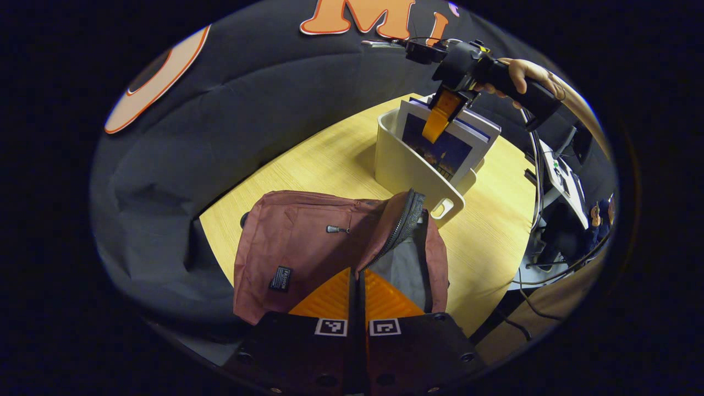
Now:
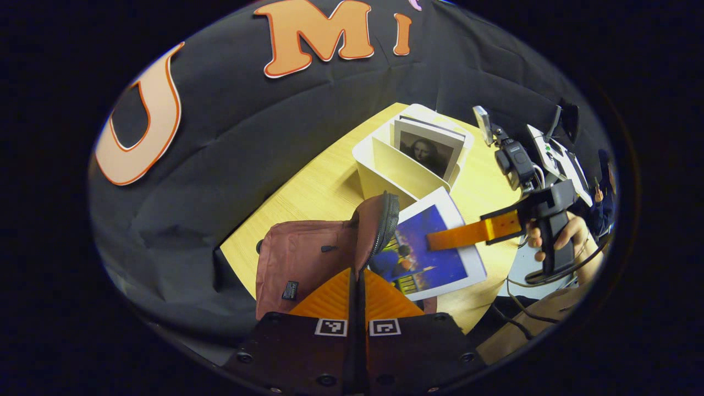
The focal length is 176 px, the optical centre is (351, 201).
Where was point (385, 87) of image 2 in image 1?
[409, 73]
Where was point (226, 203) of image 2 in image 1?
[215, 163]
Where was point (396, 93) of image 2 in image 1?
[417, 82]
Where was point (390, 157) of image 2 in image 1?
hidden
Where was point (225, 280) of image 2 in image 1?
[199, 258]
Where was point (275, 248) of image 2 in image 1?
[265, 222]
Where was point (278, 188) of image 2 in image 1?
[276, 157]
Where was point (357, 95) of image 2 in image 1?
[382, 74]
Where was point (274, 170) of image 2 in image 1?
[277, 134]
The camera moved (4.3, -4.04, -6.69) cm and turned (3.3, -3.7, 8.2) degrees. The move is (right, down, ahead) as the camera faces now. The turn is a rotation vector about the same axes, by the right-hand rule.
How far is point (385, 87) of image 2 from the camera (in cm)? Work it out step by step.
In image 1: (409, 73)
Lens distortion: too large to triangulate
Depth ≈ 64.0 cm
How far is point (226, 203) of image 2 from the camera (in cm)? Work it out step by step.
In image 1: (215, 163)
Lens distortion: too large to triangulate
Depth ≈ 39.4 cm
